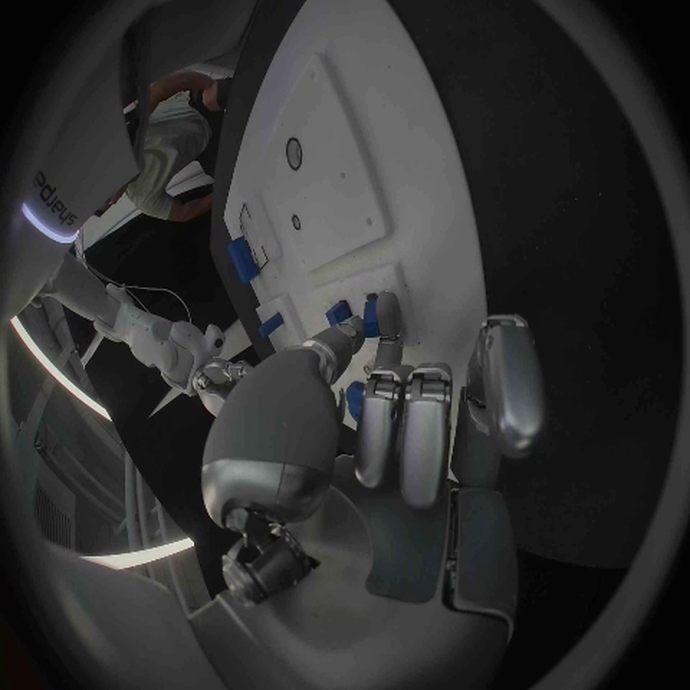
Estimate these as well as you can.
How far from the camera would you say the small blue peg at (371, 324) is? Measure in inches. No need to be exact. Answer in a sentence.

The picture puts the small blue peg at (371, 324) at a depth of 5 inches.

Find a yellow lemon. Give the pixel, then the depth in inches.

There isn't a yellow lemon in this view.

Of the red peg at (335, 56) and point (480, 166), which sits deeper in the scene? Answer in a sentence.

I'd need a view that shows the red peg, and this one doesn't.

